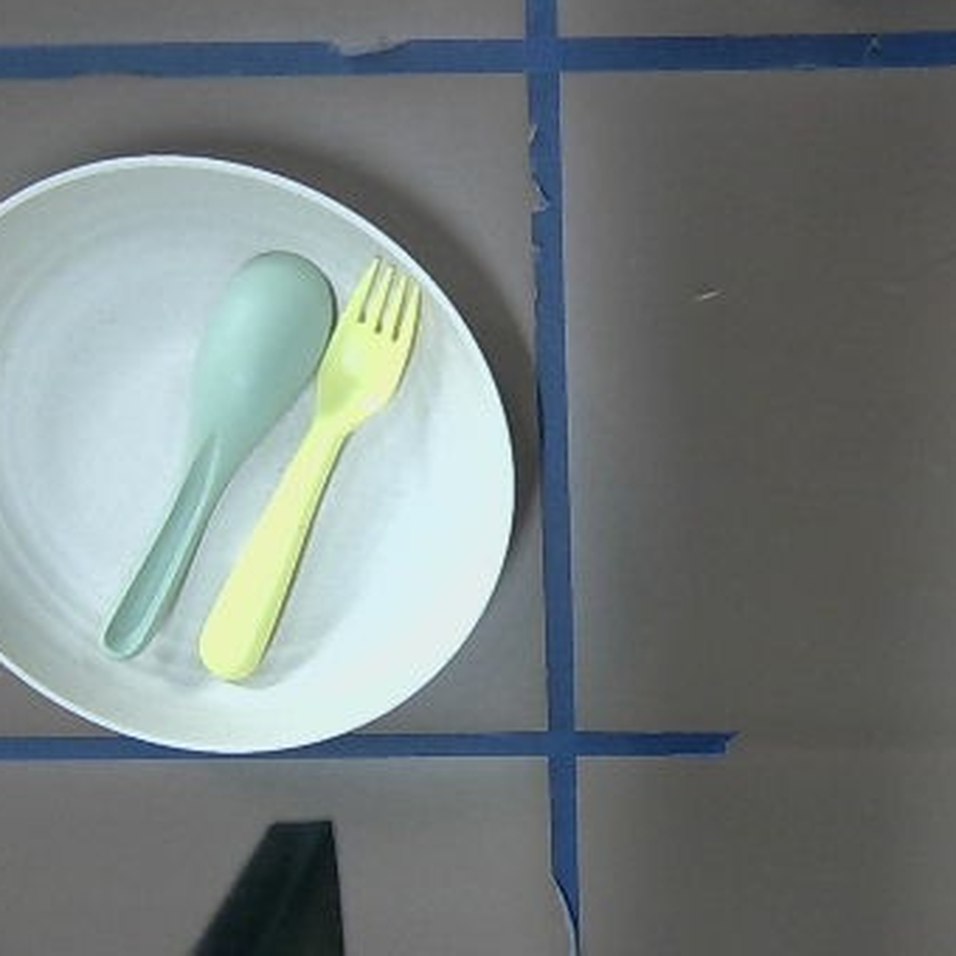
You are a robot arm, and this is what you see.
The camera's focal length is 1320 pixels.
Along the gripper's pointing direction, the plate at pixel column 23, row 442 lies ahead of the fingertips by 27.8 cm.
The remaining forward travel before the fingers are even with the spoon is 26.5 cm.
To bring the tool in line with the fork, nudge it left.
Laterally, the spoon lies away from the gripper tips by 15.1 cm left.
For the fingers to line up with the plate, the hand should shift 22.0 cm left.
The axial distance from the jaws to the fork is 27.4 cm.
